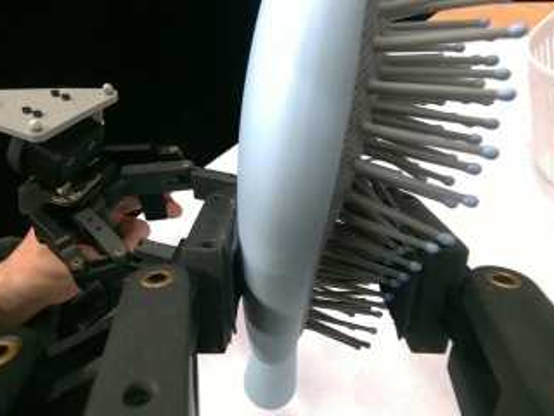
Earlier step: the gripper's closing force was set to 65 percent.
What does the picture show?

A black gripper holds a light blue hairbrush with grey bristles above a white surface, with a hand and another gripper device to the left.

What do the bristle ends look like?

rounded blue tips

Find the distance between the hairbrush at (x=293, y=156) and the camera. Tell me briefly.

Approximately 6.0cm.

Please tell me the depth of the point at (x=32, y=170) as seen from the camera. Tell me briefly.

Depth: 21.7cm.

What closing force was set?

65 percent

